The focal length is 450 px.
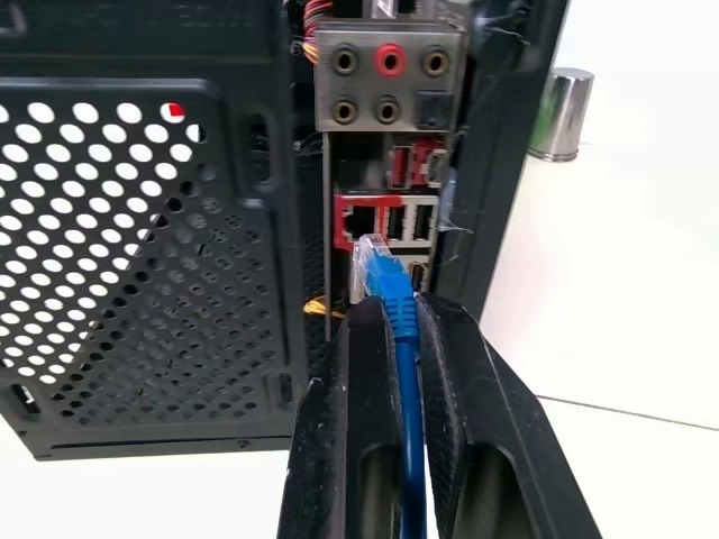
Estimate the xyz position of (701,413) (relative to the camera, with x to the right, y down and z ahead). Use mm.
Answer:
(181, 75, 229)

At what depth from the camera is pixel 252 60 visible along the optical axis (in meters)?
0.108

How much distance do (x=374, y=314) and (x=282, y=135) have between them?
6.3 cm

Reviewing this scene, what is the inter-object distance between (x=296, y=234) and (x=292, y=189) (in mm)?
15

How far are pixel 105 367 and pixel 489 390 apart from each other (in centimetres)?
15.5

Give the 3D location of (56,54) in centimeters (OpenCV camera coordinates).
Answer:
(-6.9, -5.0, 10.2)

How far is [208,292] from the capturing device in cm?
14.9

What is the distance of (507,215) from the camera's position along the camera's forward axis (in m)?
0.142

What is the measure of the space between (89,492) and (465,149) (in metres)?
0.209

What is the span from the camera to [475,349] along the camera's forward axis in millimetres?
71

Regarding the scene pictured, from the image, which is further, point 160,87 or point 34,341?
point 34,341

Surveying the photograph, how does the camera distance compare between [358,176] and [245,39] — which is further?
[358,176]

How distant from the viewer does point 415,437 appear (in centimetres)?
7.6

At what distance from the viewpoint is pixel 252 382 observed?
7.06 inches

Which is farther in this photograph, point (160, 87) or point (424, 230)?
point (424, 230)

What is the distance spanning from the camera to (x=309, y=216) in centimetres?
14.2

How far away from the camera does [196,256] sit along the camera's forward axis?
0.140 meters

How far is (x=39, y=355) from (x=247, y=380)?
0.076 metres

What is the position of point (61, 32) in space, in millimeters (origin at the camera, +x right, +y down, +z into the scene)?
(-66, -54, 99)

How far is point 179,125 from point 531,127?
9.6 cm

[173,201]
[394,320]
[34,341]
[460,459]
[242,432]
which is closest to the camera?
[460,459]

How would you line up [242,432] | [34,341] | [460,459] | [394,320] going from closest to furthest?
[460,459]
[394,320]
[34,341]
[242,432]

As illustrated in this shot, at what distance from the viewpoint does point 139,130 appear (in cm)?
11.4
